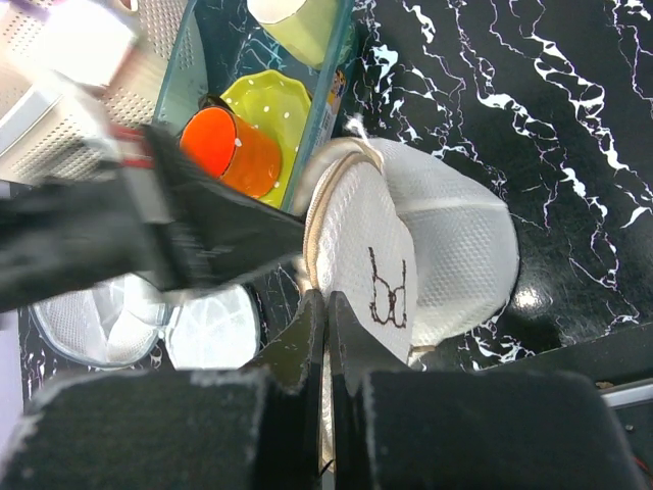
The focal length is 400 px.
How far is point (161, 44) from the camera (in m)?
0.507
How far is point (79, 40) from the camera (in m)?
0.186
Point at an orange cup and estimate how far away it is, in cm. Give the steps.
Pixel: (237, 153)
Edge pixels: (188, 122), (276, 179)
Apparent size = √((276 - 188)² + (179 - 122)²) = 105 px
Physical size ≈ 11.4 cm
Depth = focal length × physical size / apparent size = 400 × 11.4 / 105 = 43.4 cm
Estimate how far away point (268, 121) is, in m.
0.495
